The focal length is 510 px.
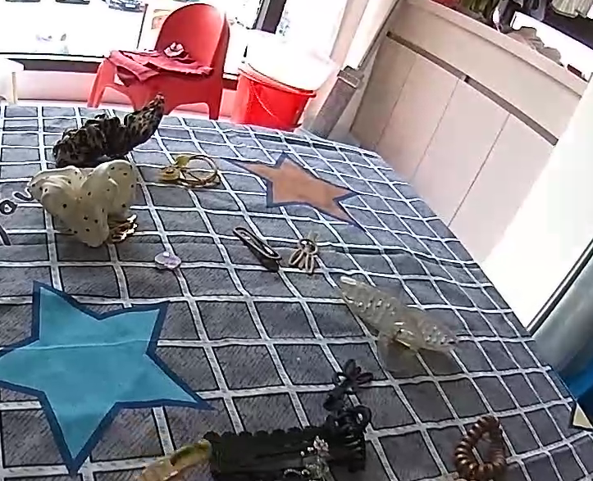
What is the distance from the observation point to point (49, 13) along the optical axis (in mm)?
1783

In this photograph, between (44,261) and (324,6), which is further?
(324,6)

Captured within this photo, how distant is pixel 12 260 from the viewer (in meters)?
0.300

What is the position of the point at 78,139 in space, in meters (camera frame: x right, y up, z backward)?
(-0.175, 0.092, -0.395)

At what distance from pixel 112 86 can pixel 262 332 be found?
1.545 metres

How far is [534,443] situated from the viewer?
35.3cm

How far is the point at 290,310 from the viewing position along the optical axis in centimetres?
35.7

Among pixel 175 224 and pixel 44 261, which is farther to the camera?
pixel 175 224

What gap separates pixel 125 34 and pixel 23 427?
6.926 ft

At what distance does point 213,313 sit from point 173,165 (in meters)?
0.208

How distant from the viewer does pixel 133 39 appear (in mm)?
2006

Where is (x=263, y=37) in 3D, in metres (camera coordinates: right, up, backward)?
(-0.092, 0.859, -2.015)

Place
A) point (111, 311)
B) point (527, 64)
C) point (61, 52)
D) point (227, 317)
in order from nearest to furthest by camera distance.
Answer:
point (111, 311)
point (227, 317)
point (527, 64)
point (61, 52)

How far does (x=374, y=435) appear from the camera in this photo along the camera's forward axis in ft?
0.958

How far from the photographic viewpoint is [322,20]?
2.150 metres

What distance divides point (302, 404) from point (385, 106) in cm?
205.2

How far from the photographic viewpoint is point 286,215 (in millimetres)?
478

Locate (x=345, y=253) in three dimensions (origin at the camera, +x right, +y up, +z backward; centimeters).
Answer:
(4.5, -1.1, -46.3)

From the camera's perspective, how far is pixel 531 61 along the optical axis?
1.505 metres

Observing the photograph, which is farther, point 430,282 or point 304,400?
point 430,282

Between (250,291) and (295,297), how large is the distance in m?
0.035

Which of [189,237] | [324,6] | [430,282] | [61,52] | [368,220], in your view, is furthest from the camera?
[324,6]

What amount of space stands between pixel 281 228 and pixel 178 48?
1.585 m
